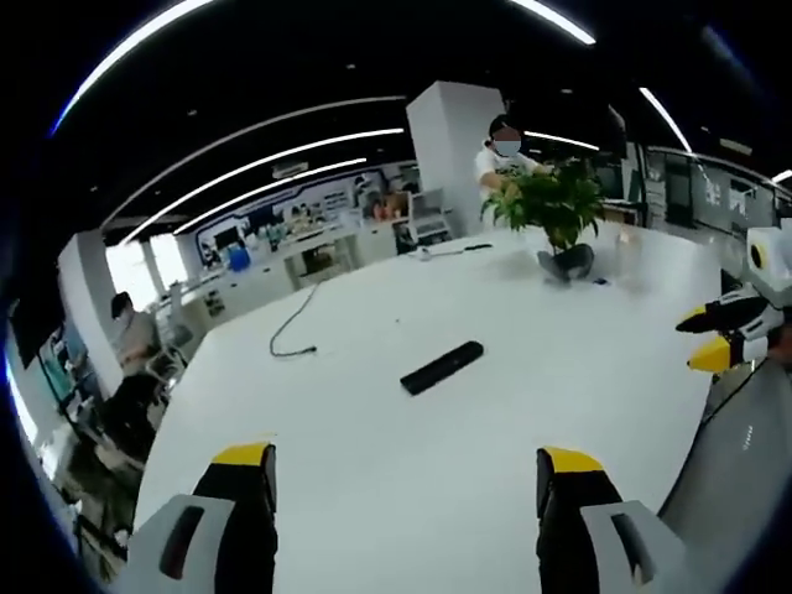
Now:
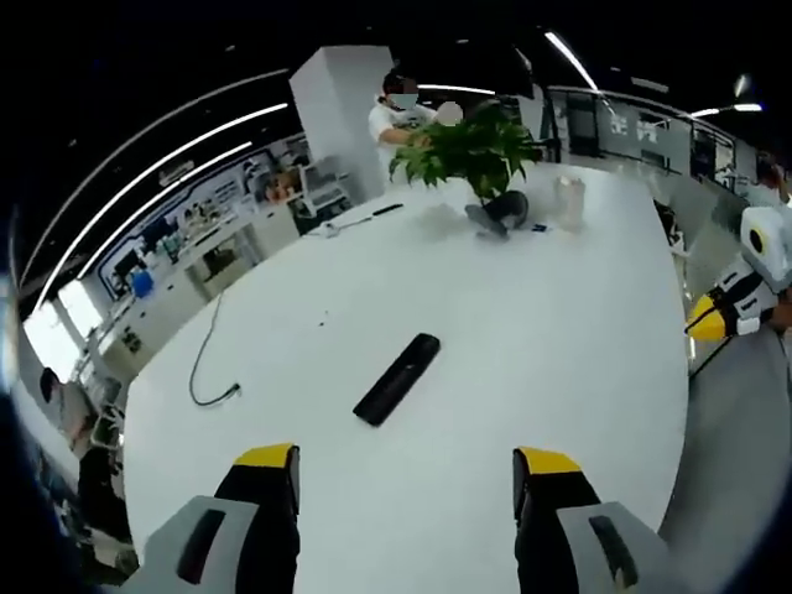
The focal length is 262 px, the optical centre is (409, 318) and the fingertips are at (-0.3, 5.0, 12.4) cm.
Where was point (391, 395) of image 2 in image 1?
[433, 376]
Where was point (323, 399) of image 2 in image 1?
[377, 371]
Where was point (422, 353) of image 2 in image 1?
[468, 354]
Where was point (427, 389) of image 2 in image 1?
[465, 379]
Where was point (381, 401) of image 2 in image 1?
[424, 378]
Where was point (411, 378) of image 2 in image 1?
[453, 368]
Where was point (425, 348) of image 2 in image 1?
[471, 351]
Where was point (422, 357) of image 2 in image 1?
[467, 356]
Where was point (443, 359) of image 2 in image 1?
[484, 362]
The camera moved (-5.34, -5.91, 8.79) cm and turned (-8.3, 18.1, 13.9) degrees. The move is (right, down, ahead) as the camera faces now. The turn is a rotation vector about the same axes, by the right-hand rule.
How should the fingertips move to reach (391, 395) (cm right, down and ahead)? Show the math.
In image 1: (433, 376)
Lens distortion: small
Without the rotation = (433, 376) rotated by (8.3, -18.1, -13.9) degrees = (359, 340)
Parallax in y = 340 − 395 = -55 px
Pixels from centre = 340 − 318 = 22 px
Depth = (focal length × move down − pixels from centre × move ahead) / parallax = (262 × (-5.91) − 22 × 8.79) / (-55) = (-1548.42 − 193.38) / (-55) = -1741.8 / (-55) = 31.7 cm
Right of the camera ≈ -2.2 cm
Down from the camera ≈ 9.5 cm
From the fingertips = (right, down, depth) − fingertips = (-2.2, 9.5, 31.7) − (-0.3, 5.0, 12.4) = (-1.9, 4.5, 19.3) cm
Between the fingers? no
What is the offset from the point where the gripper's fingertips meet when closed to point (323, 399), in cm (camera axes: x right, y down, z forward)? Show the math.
In image 1: (377, 371)
Lens distortion: too large to triangulate
Depth by eye ≈ 34.2 cm
Right of the camera ≈ -12.1 cm
Down from the camera ≈ 11.3 cm
From the fingertips = (right, down, depth) − fingertips = (-12.1, 11.3, 34.2) − (-0.3, 5.0, 12.4) = (-11.8, 6.3, 21.8) cm
Between the fingers? no
